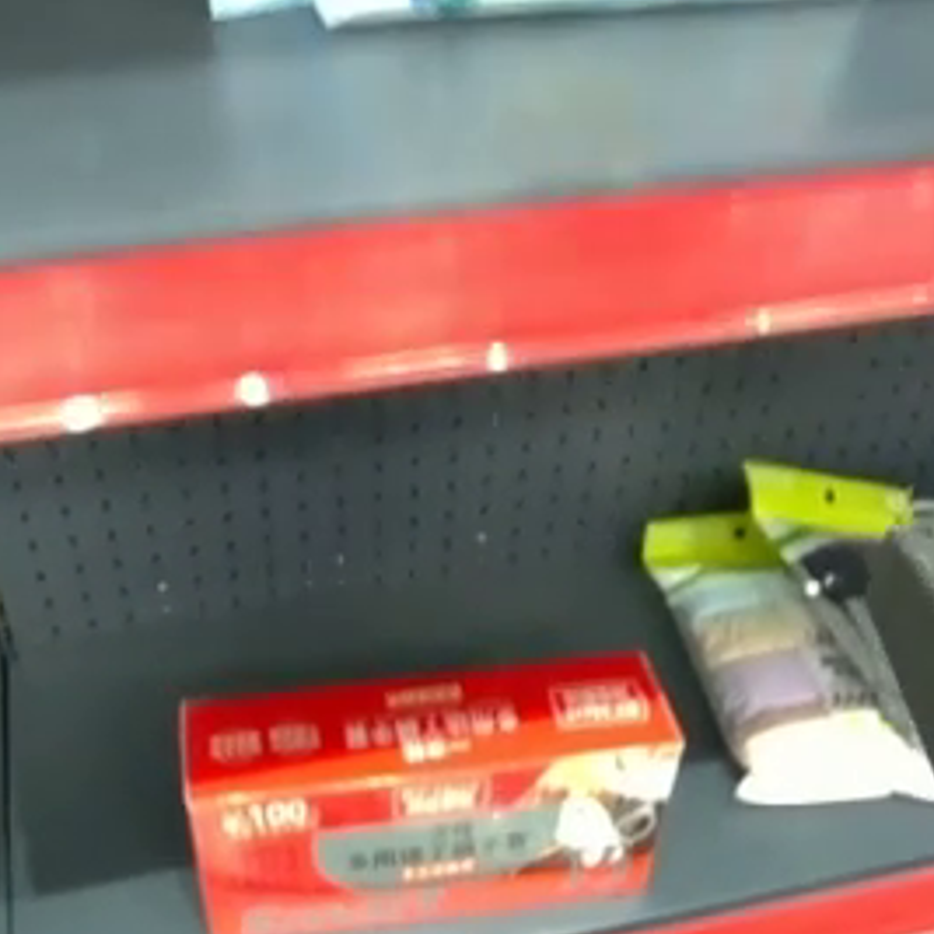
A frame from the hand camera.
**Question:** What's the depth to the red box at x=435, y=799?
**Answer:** Depth: 55.0 centimetres.

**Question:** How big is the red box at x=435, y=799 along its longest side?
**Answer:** Looks like 23.5 centimetres.

